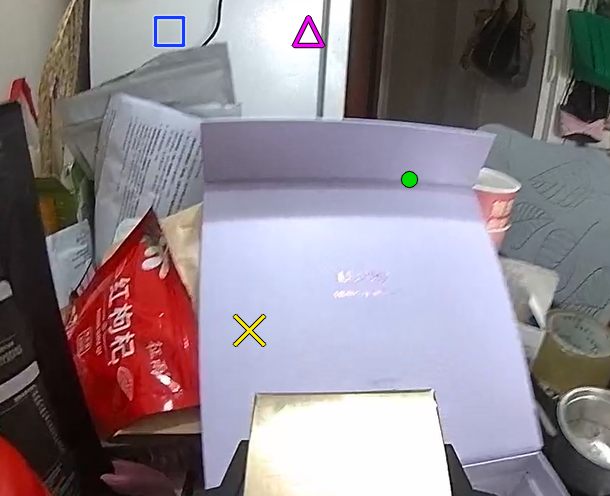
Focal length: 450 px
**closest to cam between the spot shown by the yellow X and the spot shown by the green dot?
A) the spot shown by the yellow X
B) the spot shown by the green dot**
A

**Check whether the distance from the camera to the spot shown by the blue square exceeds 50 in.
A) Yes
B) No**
B

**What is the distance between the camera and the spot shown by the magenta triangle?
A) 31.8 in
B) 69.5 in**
A

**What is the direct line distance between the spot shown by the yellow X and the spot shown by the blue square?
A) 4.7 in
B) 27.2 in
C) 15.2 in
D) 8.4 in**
B

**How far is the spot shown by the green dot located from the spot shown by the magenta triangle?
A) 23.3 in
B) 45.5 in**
A

